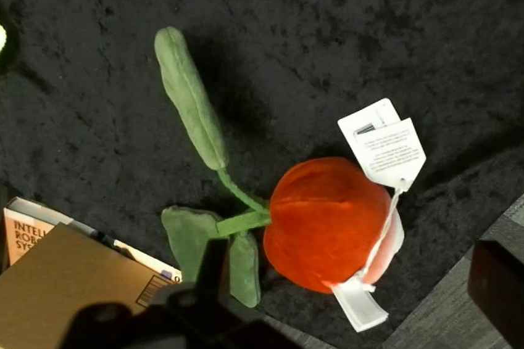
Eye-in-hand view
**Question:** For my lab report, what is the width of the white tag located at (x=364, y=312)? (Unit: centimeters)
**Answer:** 1.7 cm

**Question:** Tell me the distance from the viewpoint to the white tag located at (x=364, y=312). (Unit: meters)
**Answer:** 0.243 m

